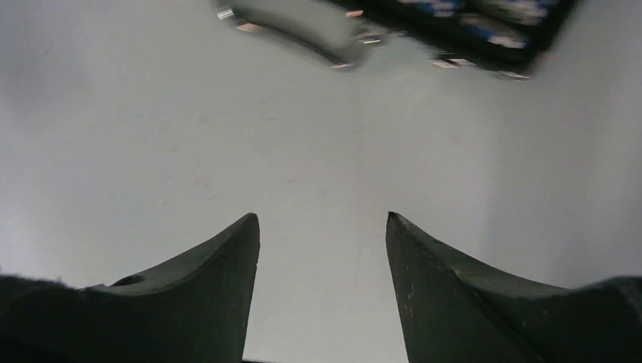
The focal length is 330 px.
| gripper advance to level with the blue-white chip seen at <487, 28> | 3.7 inches |
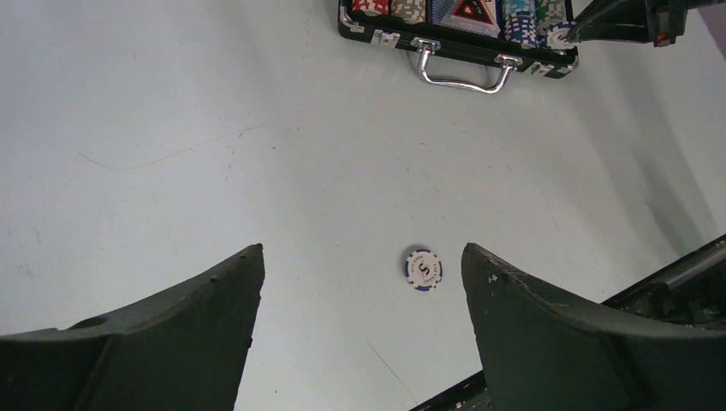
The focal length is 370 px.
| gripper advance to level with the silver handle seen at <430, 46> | 12.3 inches |
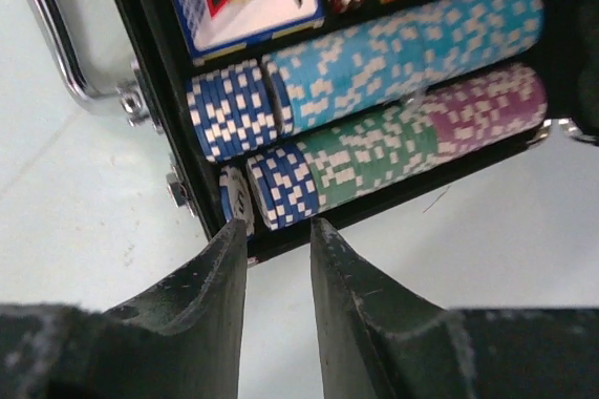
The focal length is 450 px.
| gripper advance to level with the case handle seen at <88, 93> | 3.1 inches |
